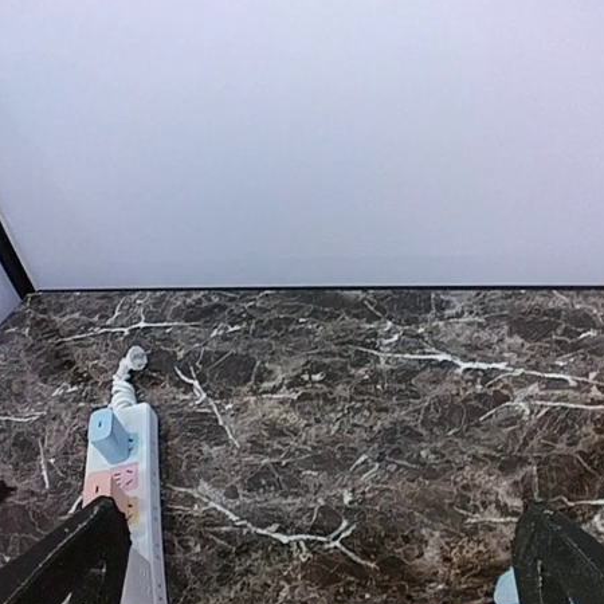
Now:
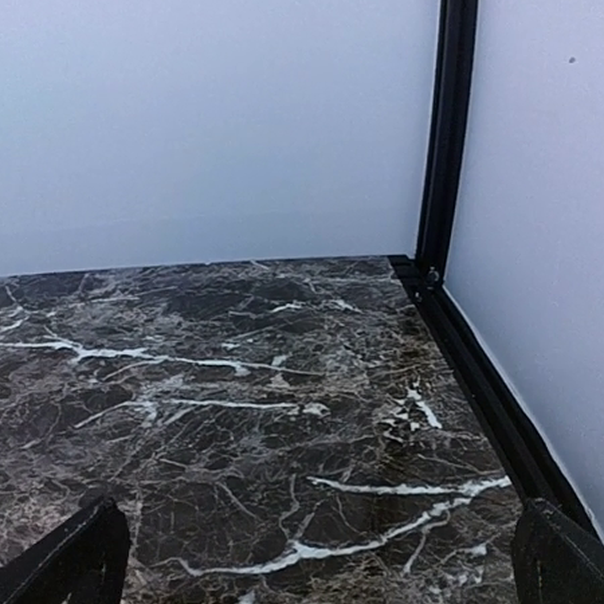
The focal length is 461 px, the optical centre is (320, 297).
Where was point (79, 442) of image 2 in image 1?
[486, 430]
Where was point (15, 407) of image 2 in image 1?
[429, 405]
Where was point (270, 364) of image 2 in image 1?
[588, 378]
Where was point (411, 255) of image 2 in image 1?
out of view
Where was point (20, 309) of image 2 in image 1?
[391, 324]
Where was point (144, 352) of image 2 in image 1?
[506, 366]
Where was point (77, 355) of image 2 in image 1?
[458, 366]
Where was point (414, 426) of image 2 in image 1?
out of view
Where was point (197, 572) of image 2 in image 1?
[572, 504]
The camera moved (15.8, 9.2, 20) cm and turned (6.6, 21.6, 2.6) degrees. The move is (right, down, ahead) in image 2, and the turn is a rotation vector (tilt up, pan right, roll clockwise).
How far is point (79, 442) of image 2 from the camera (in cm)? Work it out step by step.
In image 1: (486, 430)
Lens distortion: too large to triangulate
Depth by eye ≈ 25.3 cm
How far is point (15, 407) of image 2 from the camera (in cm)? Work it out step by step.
In image 1: (429, 405)
Lens distortion: too large to triangulate
Depth by eye ≈ 27.2 cm
